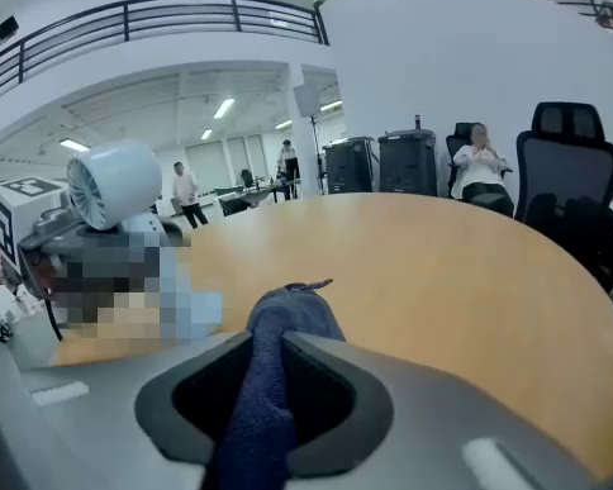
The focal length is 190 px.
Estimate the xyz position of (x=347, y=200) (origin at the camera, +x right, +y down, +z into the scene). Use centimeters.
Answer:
(14.5, -15.3, 65.8)

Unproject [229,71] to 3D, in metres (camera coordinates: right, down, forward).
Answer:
(-0.980, -2.474, 1.982)

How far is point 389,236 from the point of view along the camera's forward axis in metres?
0.369

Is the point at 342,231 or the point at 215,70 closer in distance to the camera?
the point at 342,231

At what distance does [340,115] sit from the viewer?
4.164m

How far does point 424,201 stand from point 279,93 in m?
4.047

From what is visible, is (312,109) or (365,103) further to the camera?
(365,103)

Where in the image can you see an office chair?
(570, 162)

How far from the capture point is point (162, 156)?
373.2 centimetres

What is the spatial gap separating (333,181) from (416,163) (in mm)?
973

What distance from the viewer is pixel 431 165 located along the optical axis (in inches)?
66.62

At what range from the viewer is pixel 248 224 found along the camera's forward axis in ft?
1.849

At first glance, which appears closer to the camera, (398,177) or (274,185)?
(398,177)

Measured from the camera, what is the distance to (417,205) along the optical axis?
1.676ft

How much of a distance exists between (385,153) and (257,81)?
252.9 cm

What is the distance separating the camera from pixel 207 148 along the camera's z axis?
13.465 ft

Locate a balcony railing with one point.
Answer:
(148, 17)

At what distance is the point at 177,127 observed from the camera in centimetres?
323.7

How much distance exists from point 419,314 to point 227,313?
228 mm
